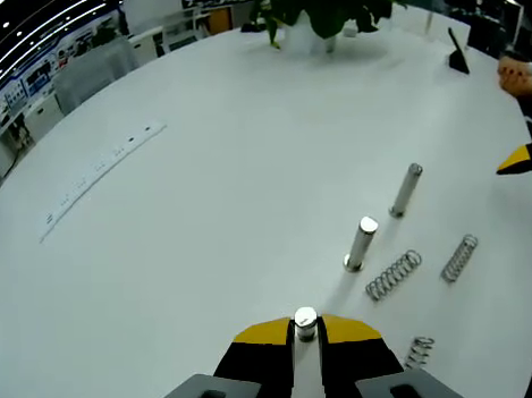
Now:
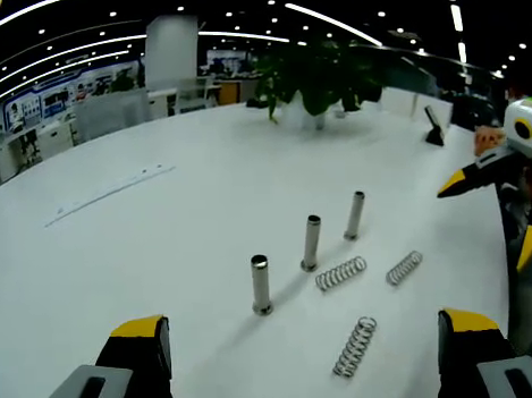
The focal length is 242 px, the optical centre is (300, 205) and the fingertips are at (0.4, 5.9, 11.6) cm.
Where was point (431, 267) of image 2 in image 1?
[486, 253]
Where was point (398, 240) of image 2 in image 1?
[449, 218]
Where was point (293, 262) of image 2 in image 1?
[331, 258]
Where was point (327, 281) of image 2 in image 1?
[379, 289]
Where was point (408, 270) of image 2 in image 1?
[464, 260]
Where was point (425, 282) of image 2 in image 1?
[483, 276]
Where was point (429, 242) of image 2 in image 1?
[481, 218]
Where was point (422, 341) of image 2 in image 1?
[484, 359]
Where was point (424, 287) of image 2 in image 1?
[482, 282]
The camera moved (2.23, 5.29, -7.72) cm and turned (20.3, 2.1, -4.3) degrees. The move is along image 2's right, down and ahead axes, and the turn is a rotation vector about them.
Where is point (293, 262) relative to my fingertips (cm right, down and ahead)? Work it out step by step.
Match in image 1: (331, 258)
Lens distortion: small
With the camera's turn undone = (331, 258) rotated by (-20.3, -2.1, 4.3) degrees = (318, 362)
Disparity in y = 362 - 262 = 100 px
Pixels from centre = 362 - 205 = 157 px
Depth = (focal length · move down - pixels from centre · move ahead) / disparity = (242 · 5.29 - 157 · (-7.72)) / 100 = (1280.18 - (-1212.04)) / 100 = 2492.22 / 100 = 24.9 cm
Right of the camera ≈ -0.8 cm
Down from the camera ≈ 6.0 cm
From the fingertips = (right, down, depth) - fingertips = (-0.8, 6.0, 24.9) - (0.4, 5.9, 11.6) = (-1.2, 0.1, 13.3) cm
Between the fingers? no
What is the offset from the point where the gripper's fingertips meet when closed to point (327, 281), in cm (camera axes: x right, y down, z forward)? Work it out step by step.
Match in image 1: (379, 289)
Lens distortion: small
With the camera's turn undone = (379, 289) rotated by (-20.3, -2.1, 4.3) degrees = (374, 409)
Disparity in y = 409 - 281 = 128 px
Pixels from centre = 409 - 205 = 204 px
Depth = (focal length · move down - pixels from centre · move ahead) / disparity = (242 · 5.29 - 204 · (-7.72)) / 128 = (1280.18 - (-1574.88)) / 128 = 2855.06 / 128 = 22.3 cm
Right of the camera ≈ 2.6 cm
Down from the camera ≈ 7.3 cm
From the fingertips = (right, down, depth) - fingertips = (2.6, 7.3, 22.3) - (0.4, 5.9, 11.6) = (2.2, 1.4, 10.7) cm
Between the fingers? no
